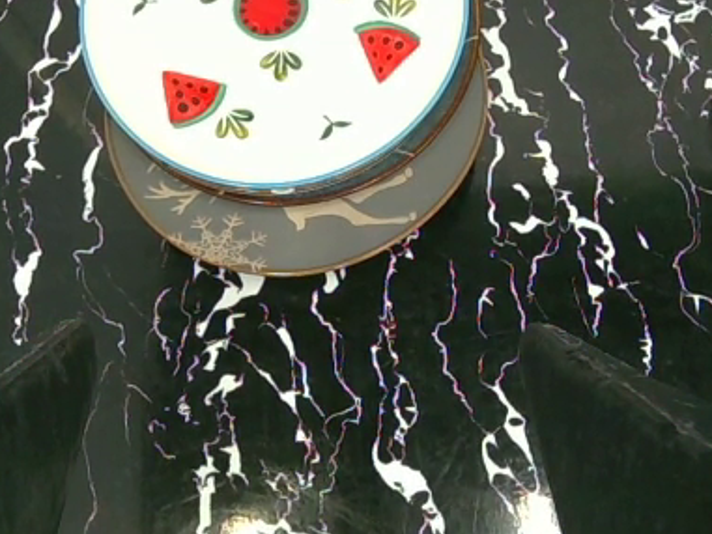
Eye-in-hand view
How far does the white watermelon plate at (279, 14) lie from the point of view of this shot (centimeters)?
39.0 cm
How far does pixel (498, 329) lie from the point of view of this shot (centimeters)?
38.9 cm
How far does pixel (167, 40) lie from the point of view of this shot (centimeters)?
38.5 cm
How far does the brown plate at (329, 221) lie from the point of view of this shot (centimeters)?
38.6 cm
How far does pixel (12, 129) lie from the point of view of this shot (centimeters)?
44.0 cm
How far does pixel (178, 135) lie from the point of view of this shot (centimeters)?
37.2 cm
